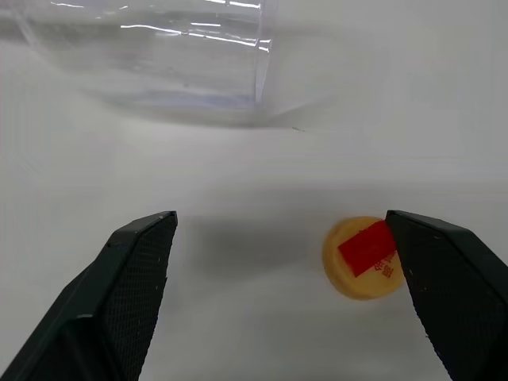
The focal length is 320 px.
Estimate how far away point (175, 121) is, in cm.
14.0
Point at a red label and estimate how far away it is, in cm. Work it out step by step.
Pixel: (373, 245)
Opposite edges: (360, 232), (386, 276)
Apparent size = sqrt((386 - 360)^2 + (276 - 232)^2) = 51 px
Real size: about 1.7 cm
Depth = focal length * real size / apparent size = 320 * 1.7 / 51 = 10.7 cm
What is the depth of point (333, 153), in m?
0.139
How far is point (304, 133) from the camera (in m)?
0.141
